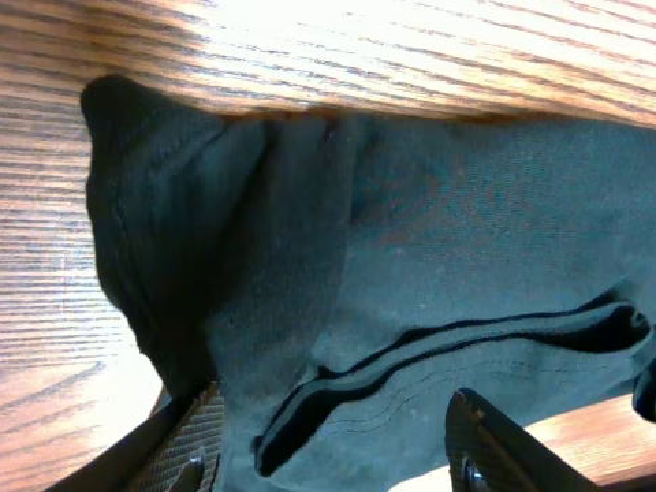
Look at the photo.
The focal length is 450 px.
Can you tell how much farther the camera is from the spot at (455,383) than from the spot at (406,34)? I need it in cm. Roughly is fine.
Roughly 7 centimetres

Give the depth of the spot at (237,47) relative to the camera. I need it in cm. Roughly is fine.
Roughly 11 centimetres

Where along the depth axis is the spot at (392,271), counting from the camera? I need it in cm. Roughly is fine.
Roughly 14 centimetres

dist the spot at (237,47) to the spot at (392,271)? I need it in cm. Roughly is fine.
Roughly 8 centimetres

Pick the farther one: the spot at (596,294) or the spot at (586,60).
The spot at (596,294)

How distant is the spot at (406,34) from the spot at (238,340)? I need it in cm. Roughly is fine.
Roughly 10 centimetres

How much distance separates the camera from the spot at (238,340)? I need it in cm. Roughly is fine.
Roughly 12 centimetres

